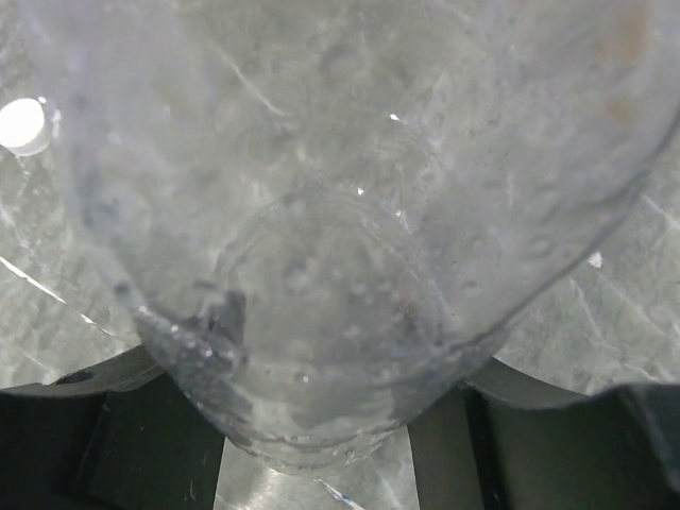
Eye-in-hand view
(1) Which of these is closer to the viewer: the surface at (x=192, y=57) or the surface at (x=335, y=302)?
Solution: The nearer one is the surface at (x=335, y=302).
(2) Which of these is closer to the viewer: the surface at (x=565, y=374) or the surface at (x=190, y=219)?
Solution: The nearer one is the surface at (x=565, y=374).
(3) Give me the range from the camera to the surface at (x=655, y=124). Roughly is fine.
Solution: The camera is 246mm from the surface at (x=655, y=124).
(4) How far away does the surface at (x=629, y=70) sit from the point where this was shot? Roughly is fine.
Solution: It's 258mm away.
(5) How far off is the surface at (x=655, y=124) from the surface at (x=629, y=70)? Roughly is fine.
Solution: approx 40mm
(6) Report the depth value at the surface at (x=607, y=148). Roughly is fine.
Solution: It's about 247mm away.
